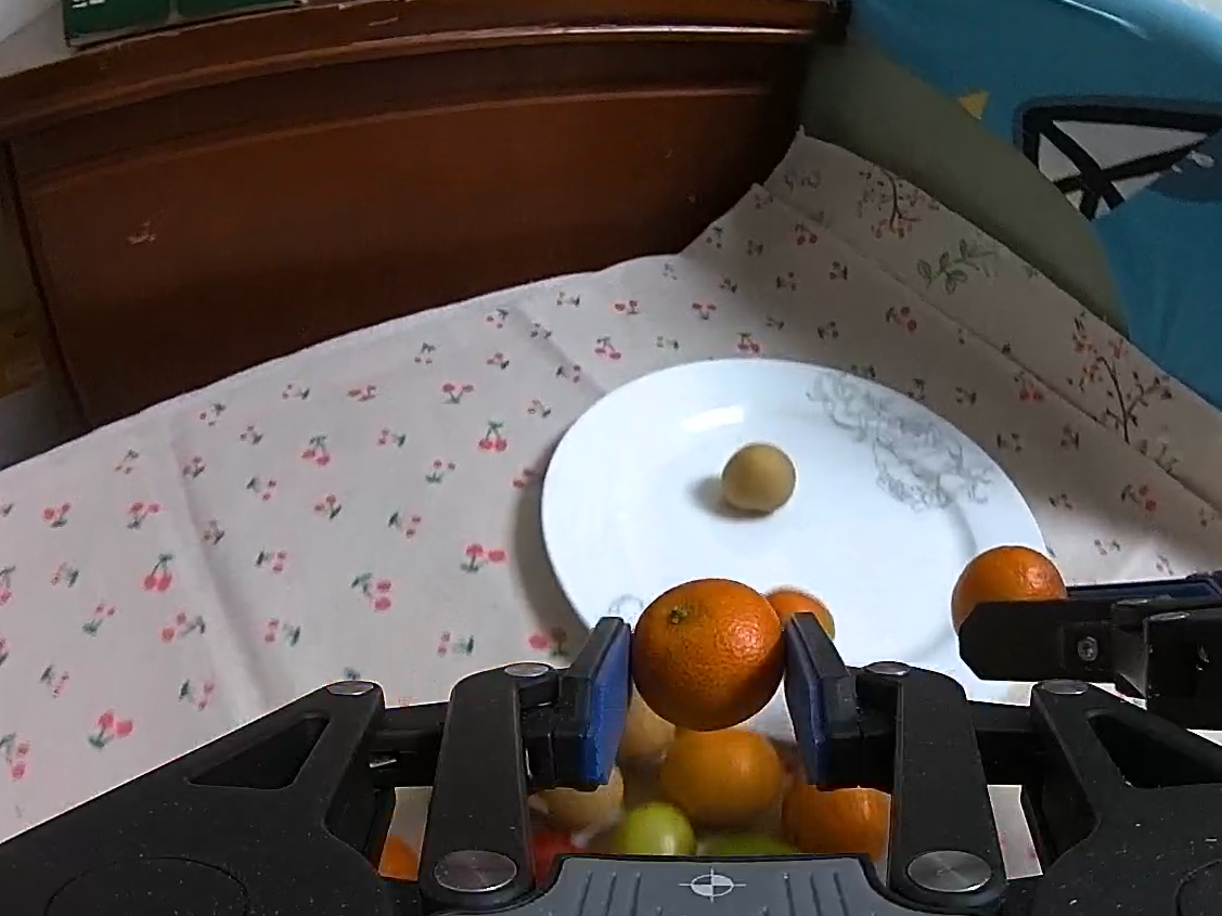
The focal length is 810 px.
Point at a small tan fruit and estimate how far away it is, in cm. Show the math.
Location: (759, 479)
Opposite edges: (720, 479), (796, 479)
Span in the image = 796 - 720 = 76 px
Physical span ≈ 3.0 cm
Depth = focal length × physical span / span in the image = 810 × 3.0 / 76 = 32.0 cm
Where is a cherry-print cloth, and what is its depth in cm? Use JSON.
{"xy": [278, 514], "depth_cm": 28.6}
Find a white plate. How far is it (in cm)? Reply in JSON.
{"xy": [852, 546], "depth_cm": 32.3}
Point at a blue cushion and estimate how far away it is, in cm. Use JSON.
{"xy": [1091, 103], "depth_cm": 32.6}
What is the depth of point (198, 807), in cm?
6.1
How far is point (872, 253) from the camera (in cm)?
43.7
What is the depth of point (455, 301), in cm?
44.3
